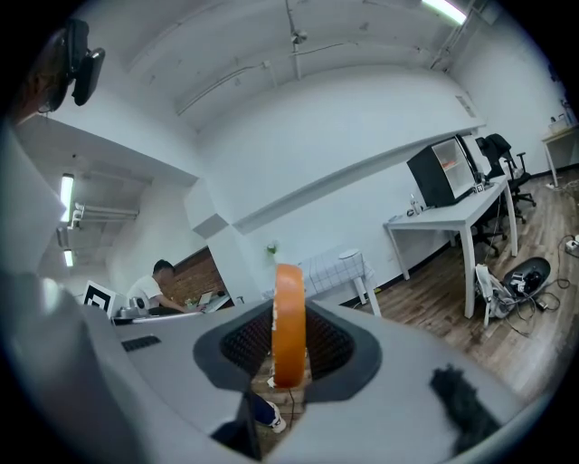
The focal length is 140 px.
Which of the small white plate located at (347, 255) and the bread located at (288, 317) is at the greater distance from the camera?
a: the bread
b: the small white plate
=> b
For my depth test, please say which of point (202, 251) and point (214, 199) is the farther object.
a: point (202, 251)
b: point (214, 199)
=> a
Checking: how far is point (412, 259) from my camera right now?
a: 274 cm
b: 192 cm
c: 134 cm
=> c
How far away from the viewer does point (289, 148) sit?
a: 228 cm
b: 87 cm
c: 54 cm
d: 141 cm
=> d
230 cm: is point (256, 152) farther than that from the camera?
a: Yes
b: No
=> b
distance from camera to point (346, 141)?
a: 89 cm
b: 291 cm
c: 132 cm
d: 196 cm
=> c
